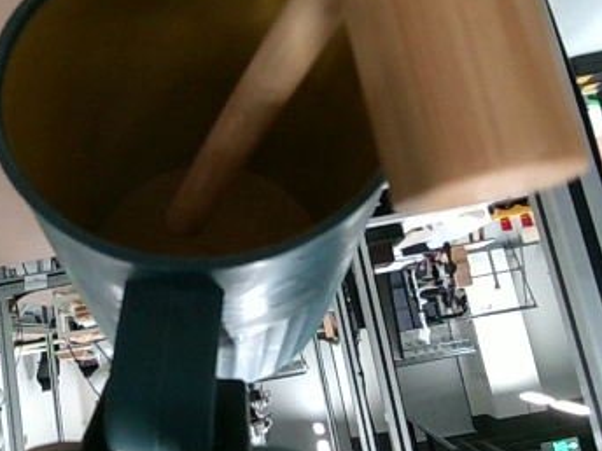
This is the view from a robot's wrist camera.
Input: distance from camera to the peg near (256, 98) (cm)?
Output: about 12.7cm
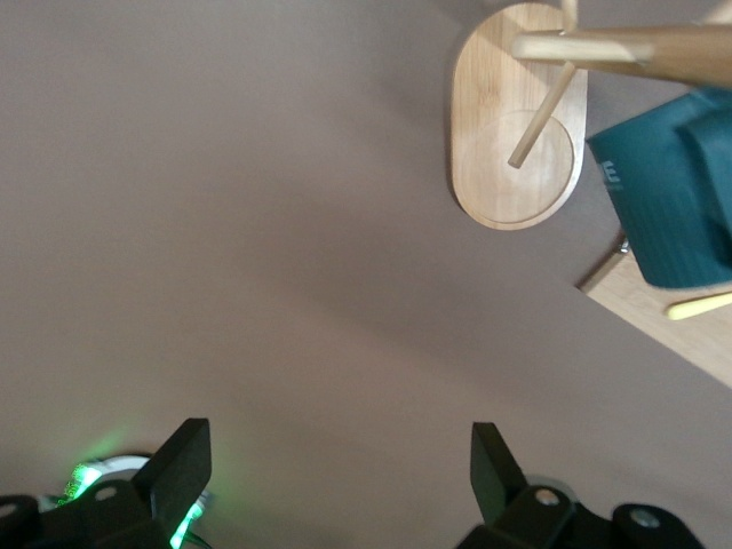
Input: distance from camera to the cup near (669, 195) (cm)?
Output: about 21.9cm
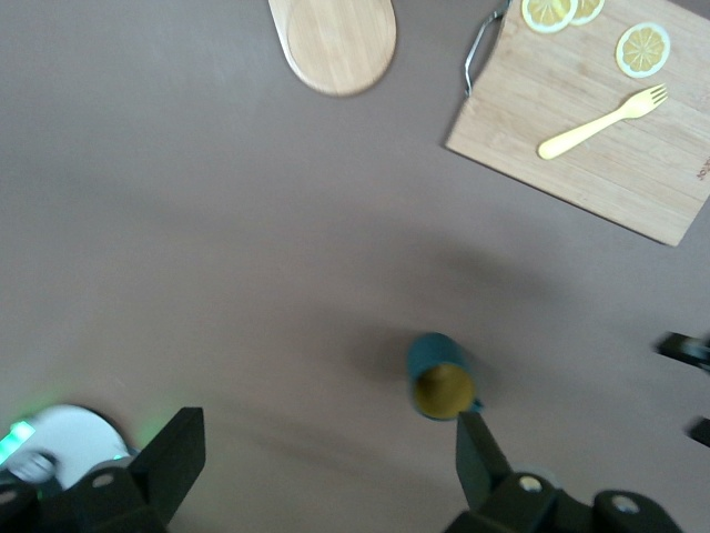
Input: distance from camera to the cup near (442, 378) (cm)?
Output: about 58.7cm
